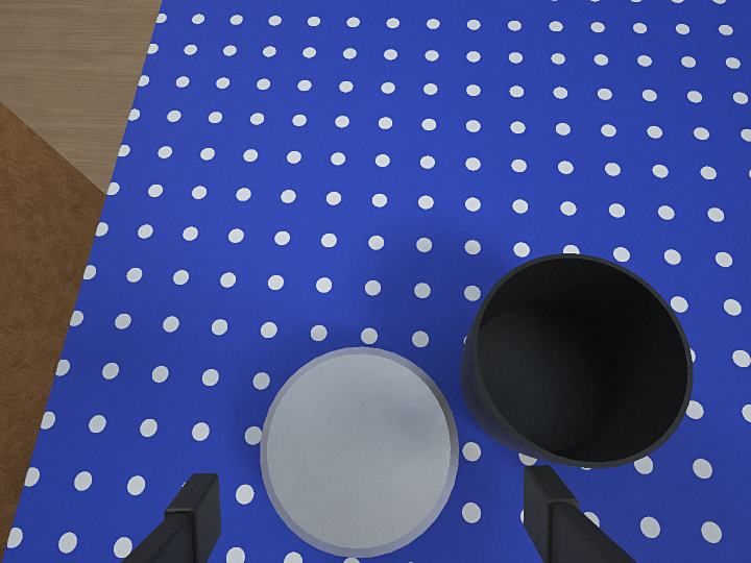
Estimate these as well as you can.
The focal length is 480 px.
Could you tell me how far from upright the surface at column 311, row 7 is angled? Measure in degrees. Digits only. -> 90
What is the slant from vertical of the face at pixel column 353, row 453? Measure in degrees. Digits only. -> 90
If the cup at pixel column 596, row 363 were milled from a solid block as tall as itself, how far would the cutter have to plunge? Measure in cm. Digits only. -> 6
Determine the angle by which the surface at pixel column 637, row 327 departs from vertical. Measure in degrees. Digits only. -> 2
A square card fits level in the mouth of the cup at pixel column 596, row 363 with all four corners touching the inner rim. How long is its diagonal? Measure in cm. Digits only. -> 8
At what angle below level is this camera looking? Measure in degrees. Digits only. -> 71
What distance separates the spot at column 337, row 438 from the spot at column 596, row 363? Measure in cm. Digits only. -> 13
